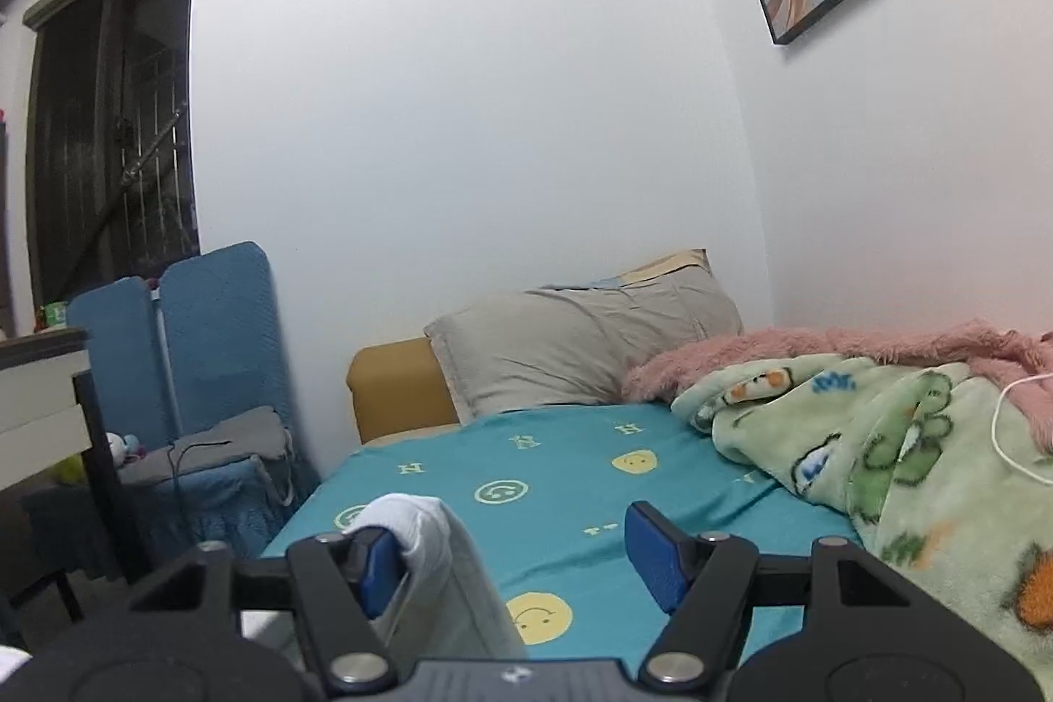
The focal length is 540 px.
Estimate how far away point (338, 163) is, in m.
1.25
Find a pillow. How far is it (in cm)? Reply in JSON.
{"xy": [583, 362], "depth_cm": 110.0}
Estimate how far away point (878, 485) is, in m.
0.43
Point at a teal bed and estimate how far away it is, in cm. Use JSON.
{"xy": [561, 471], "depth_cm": 77.4}
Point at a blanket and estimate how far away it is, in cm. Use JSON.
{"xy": [910, 486], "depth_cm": 38.1}
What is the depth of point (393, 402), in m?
1.20
